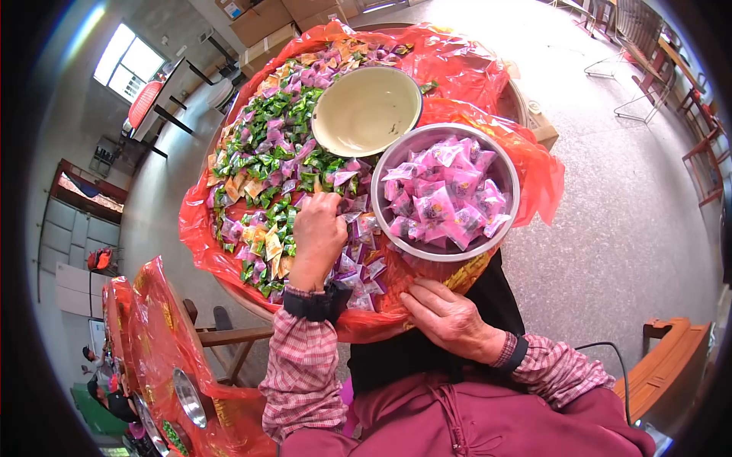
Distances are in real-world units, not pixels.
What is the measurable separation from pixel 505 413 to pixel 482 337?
0.384 feet

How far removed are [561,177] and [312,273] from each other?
43.0 cm

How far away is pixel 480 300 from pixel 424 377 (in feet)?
0.556

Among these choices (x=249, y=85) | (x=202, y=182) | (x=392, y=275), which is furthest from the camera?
(x=249, y=85)

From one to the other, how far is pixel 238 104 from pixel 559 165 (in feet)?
2.956

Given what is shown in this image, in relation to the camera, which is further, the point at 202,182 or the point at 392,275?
the point at 202,182

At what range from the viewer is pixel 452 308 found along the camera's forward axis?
10.91 inches

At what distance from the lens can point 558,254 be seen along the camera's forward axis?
32.42 inches

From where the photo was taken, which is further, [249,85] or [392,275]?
[249,85]

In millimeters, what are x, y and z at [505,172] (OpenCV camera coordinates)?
(182, -87, 308)

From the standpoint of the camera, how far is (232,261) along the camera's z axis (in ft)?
1.460

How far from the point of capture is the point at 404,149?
36.8 cm

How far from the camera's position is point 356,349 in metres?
0.493

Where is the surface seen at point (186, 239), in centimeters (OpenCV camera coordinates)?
(-49.8, 2.1, 43.7)

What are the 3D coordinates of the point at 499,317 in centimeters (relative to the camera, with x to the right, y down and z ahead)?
(21.1, 15.8, 37.0)

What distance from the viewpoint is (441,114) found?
0.411 metres

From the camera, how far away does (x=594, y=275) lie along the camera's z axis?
0.738 m

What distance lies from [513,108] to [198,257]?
77.8 cm

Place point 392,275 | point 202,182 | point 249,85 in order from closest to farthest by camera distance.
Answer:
point 392,275, point 202,182, point 249,85

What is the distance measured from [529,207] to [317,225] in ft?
1.180

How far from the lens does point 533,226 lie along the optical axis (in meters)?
0.873

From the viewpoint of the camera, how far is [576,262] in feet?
2.569
